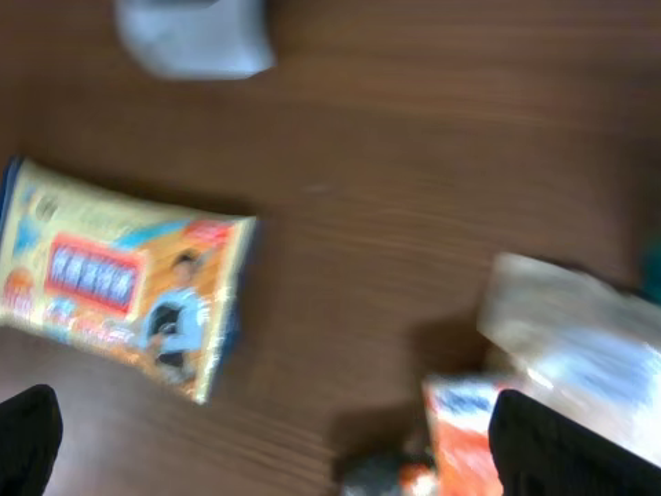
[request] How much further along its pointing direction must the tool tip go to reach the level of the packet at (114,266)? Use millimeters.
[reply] 218 millimeters
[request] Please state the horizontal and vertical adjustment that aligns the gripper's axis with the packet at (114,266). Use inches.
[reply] left by 4.6 inches / down by 3.1 inches
